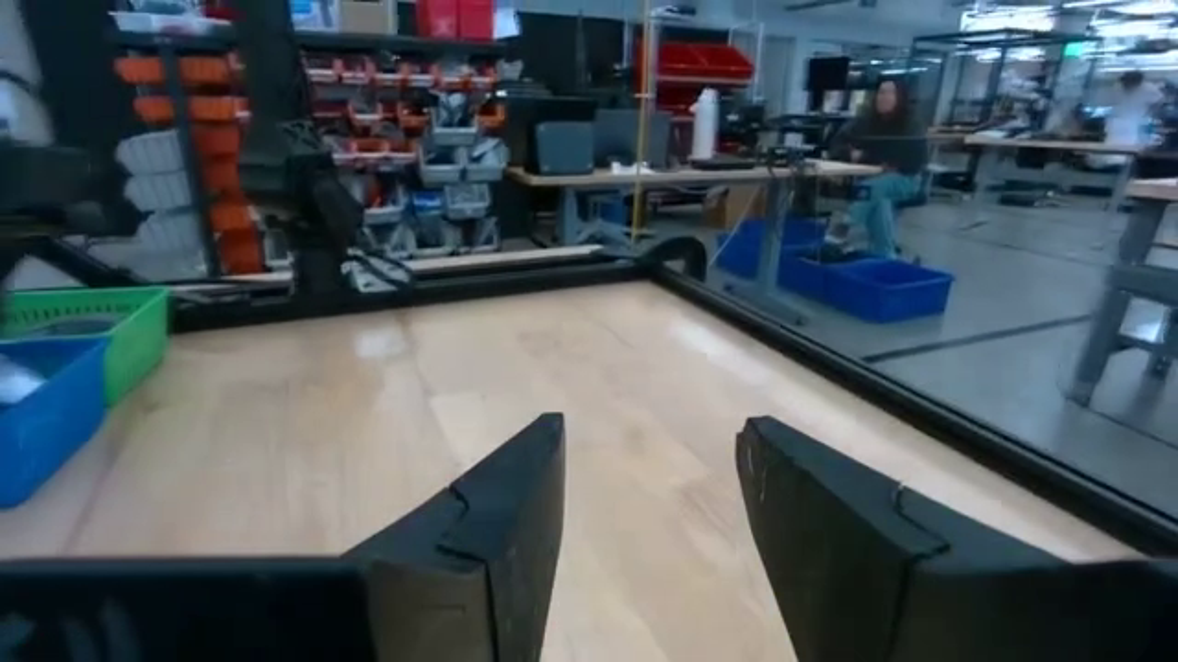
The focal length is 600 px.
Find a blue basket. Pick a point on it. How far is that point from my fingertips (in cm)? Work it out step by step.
Where the fingertips would meet: at (649, 437), depth ≈ 10.9 cm
Blue basket: at (886, 291), depth ≈ 285.9 cm
Forward = object depth − fingertip depth = 285.9 − 10.9 = 275.0 cm
Right of the fingertips ≈ 140.5 cm
Down from the fingertips ≈ -23.1 cm
Total distance = √(forward² + right² + down²) = √(275.0² + 140.5² + (-23.1)²) = 309.7 cm
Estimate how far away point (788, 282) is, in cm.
326.6
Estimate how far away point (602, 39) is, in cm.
444.2
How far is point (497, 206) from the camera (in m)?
2.281
